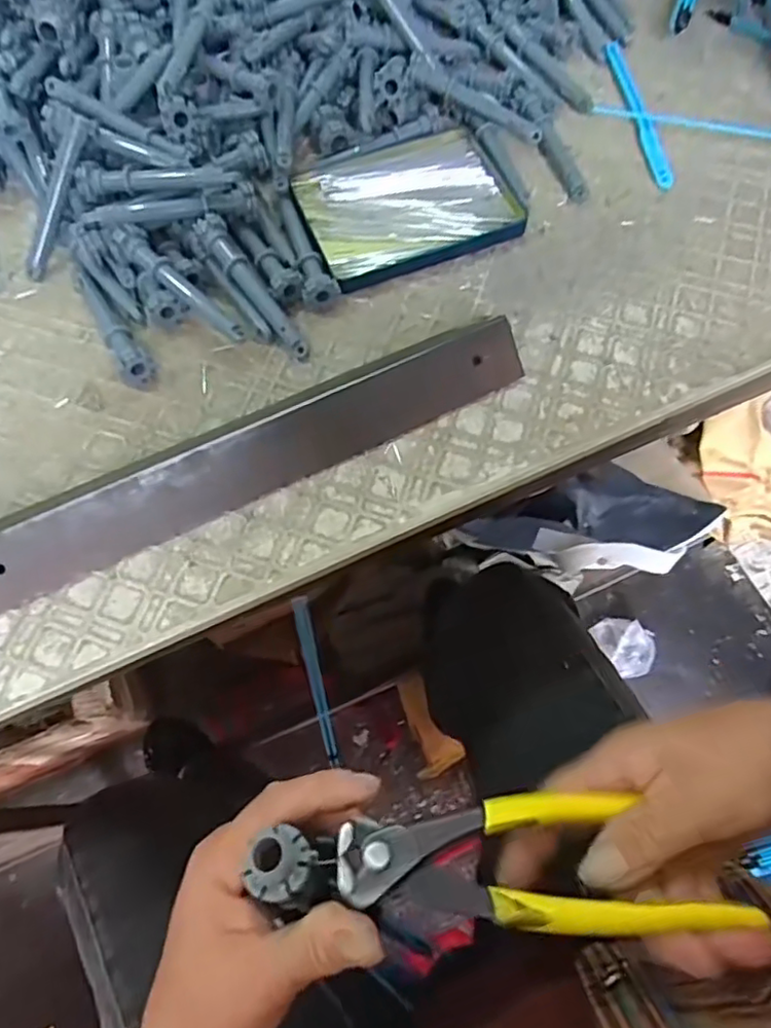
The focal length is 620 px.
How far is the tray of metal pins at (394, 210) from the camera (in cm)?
39.6
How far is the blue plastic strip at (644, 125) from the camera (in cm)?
42.5
